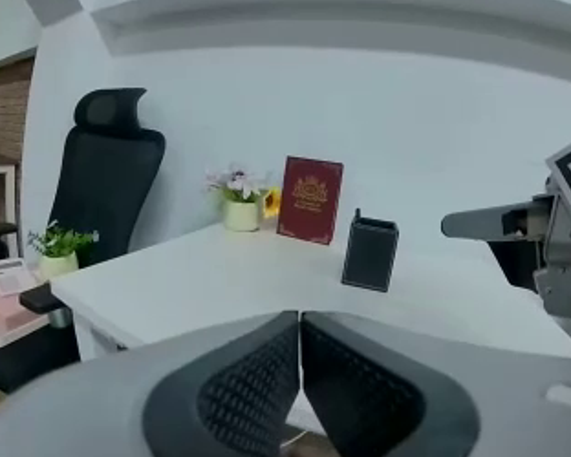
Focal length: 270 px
What's the distance from my viewpoint to the spot at pixel (x=101, y=203)?
[1] 82 cm
[2] 136 cm
[3] 50 cm
Answer:
[1] 82 cm
What's the distance from my viewpoint to the spot at pixel (x=55, y=185)?
[1] 98 cm
[2] 179 cm
[3] 326 cm
[4] 54 cm
Answer:
[1] 98 cm
What's the distance from my viewpoint to the spot at pixel (x=370, y=150)?
[1] 124 cm
[2] 74 cm
Answer:
[2] 74 cm
What's the distance from my viewpoint to the spot at pixel (x=85, y=280)?
[1] 63 cm
[2] 39 cm
[3] 14 cm
[4] 23 cm
Answer:
[2] 39 cm
What's the distance from my viewpoint to the spot at pixel (x=222, y=163)?
[1] 89 cm
[2] 54 cm
Answer:
[1] 89 cm
What's the distance from my viewpoint to the spot at pixel (x=471, y=320)?
[1] 65 cm
[2] 40 cm
Answer:
[2] 40 cm
